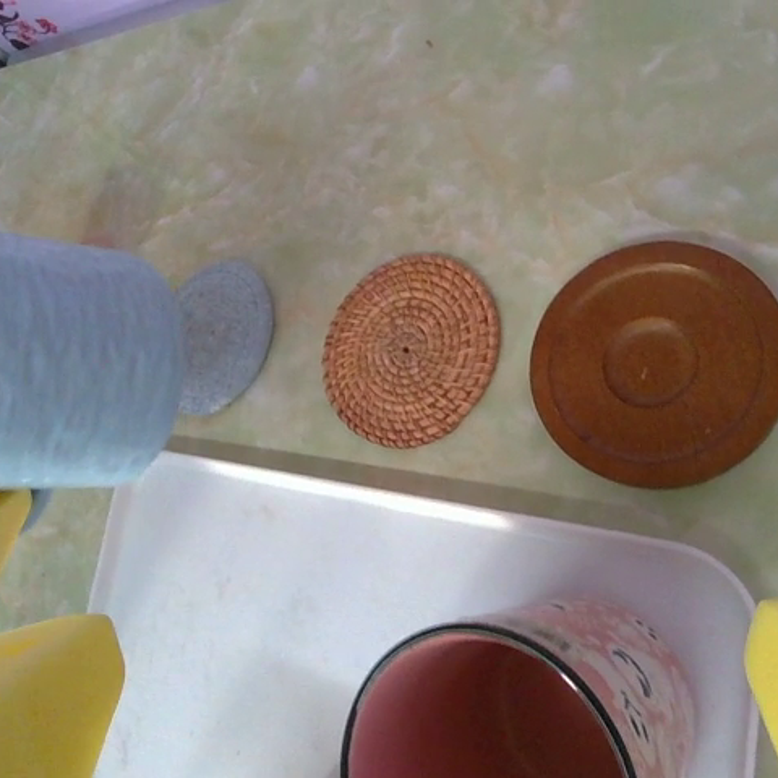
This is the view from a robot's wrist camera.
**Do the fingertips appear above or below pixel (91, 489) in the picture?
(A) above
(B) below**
(B)

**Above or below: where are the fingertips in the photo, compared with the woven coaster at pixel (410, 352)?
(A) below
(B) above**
(A)

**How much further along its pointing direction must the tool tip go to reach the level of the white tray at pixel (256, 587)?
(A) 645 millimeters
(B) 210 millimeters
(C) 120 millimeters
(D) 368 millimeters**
(B)

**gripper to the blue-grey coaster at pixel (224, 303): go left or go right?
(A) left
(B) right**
(A)

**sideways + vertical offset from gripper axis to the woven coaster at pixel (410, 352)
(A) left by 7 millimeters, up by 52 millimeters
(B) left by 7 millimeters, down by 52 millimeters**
(B)

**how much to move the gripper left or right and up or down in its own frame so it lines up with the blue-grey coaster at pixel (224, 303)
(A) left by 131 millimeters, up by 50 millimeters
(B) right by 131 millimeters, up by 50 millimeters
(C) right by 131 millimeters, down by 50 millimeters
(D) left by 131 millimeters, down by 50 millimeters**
(D)

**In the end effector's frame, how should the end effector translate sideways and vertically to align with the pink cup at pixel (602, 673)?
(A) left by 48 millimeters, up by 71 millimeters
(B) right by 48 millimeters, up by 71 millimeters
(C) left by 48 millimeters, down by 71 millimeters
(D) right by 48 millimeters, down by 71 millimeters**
(D)

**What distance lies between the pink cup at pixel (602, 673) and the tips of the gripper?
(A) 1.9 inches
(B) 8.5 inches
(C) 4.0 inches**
(C)

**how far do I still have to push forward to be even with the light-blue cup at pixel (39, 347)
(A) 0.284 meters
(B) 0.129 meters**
(B)

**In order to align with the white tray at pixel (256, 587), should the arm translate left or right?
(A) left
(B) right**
(A)

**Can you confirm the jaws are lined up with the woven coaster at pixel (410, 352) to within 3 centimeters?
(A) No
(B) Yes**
(A)

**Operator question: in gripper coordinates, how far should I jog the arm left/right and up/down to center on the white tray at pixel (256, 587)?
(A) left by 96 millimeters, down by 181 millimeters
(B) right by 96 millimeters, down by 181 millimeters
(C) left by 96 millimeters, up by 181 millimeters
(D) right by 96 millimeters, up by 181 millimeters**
(A)

